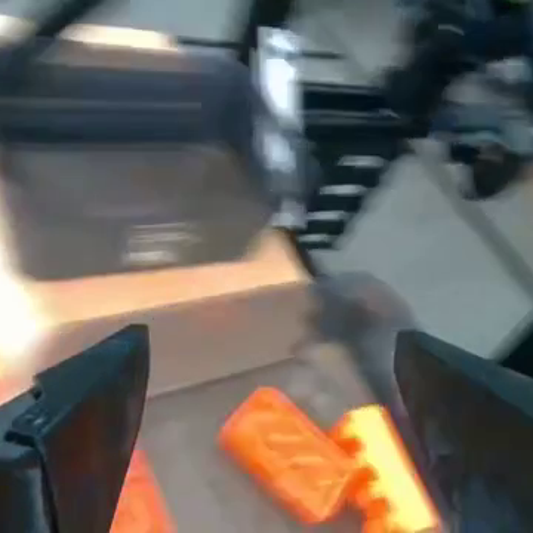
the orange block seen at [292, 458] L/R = Right
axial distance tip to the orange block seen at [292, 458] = 10.5 cm
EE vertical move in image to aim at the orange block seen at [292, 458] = Down
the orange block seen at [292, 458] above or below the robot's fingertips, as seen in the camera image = Below
